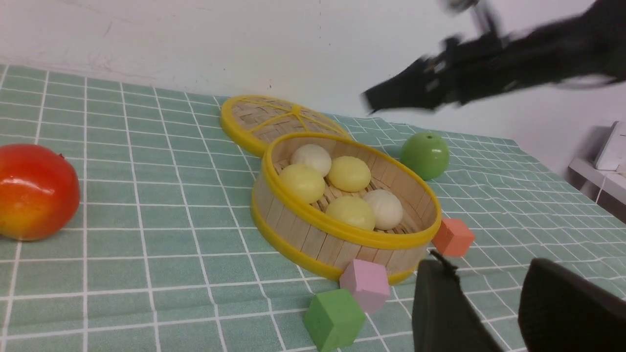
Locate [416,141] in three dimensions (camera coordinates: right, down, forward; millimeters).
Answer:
(167, -66, 725)

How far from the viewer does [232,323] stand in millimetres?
363

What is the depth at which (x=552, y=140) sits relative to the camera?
4.039ft

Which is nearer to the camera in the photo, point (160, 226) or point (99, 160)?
point (160, 226)

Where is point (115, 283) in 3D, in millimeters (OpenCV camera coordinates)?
(-161, 83, 359)

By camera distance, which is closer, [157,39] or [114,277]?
[114,277]

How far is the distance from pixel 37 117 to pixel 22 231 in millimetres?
238

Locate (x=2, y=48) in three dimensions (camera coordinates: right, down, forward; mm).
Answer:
(-427, -182, 604)

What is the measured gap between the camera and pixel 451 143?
0.982 m

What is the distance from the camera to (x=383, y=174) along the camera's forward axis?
621mm

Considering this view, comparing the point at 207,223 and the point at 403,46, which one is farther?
the point at 403,46

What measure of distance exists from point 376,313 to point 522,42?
0.950 ft

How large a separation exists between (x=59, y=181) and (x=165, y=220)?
0.111 meters

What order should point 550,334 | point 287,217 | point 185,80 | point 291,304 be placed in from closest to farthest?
point 550,334 < point 291,304 < point 287,217 < point 185,80

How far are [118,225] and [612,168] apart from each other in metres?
1.402

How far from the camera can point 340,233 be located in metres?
0.430

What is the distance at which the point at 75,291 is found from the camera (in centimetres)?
34.0

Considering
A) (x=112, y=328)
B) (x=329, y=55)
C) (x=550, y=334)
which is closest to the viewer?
(x=550, y=334)

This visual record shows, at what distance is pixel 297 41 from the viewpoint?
0.767 meters

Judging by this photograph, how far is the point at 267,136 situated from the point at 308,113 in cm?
16.4

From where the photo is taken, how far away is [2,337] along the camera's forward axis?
0.289 metres

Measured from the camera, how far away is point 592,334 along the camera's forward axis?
0.287 ft

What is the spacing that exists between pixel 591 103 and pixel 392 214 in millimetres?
970
